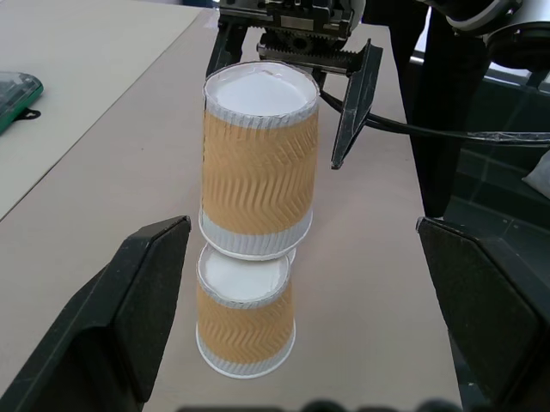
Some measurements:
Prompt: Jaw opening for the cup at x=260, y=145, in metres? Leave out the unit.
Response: 0.049

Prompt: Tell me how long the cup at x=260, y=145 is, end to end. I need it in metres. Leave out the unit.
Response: 0.093

